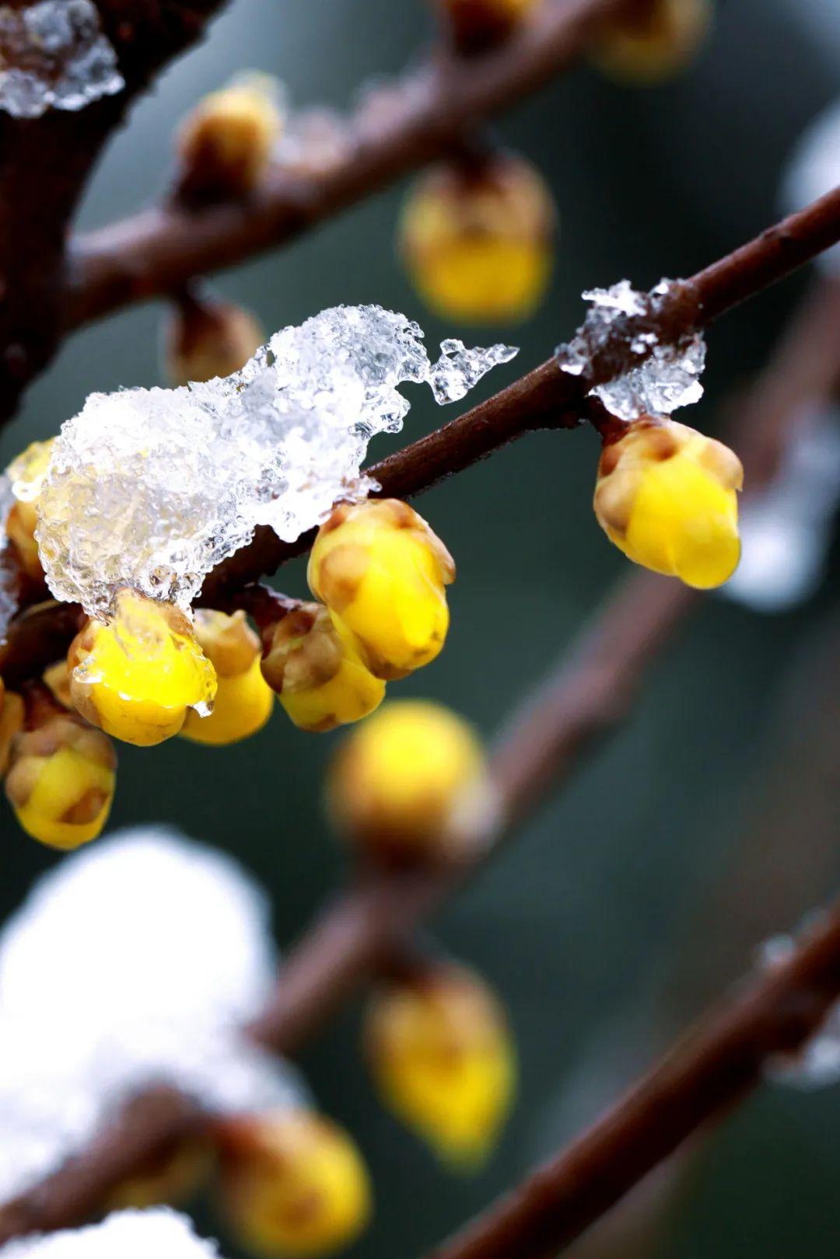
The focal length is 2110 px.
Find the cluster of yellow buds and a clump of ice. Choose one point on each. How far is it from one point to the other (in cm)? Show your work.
Cluster of yellow buds: at (360, 615), depth ≈ 12.4 cm
Clump of ice: at (229, 454), depth ≈ 13.0 cm
Offset across the image ≈ 1.3 cm
Depth offset = 13.0 - 12.4 = 0.6 cm
Total distance = √(offset across the image² + depth offset²) = √(1.3² + 0.6²) = 1.4 cm
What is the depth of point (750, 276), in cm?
12.5
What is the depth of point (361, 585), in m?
0.12
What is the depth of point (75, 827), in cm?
13.3
